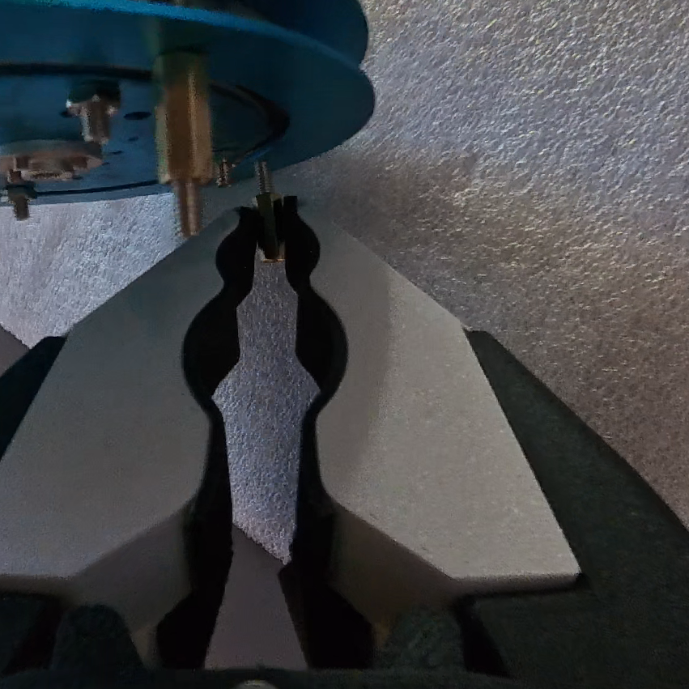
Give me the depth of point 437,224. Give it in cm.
About 13.7 cm.
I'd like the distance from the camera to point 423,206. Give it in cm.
Point 423,206 sits about 13.8 cm away.
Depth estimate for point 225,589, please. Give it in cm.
Estimated at 15.3 cm.
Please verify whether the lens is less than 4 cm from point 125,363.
no
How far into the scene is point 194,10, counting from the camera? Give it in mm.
64 mm, roughly.
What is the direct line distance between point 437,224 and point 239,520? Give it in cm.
Estimated: 7.9 cm.
